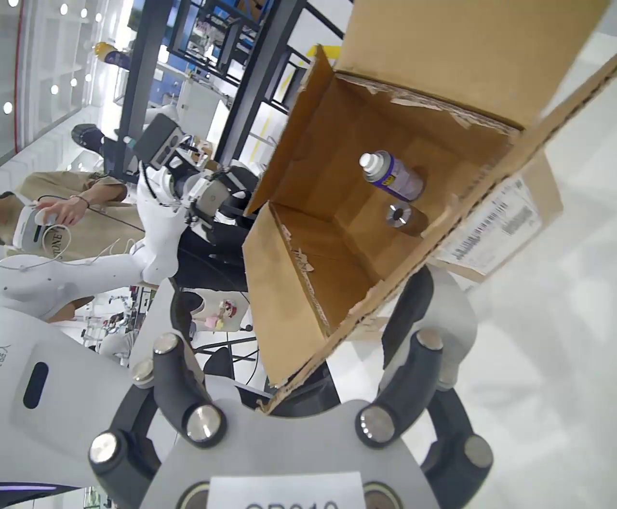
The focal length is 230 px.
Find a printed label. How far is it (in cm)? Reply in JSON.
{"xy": [501, 222], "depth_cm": 19.8}
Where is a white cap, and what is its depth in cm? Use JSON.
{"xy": [368, 161], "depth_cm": 30.6}
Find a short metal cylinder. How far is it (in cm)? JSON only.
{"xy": [399, 215], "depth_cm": 32.4}
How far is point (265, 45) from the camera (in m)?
0.785
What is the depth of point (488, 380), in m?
0.252
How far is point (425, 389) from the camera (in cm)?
6.3
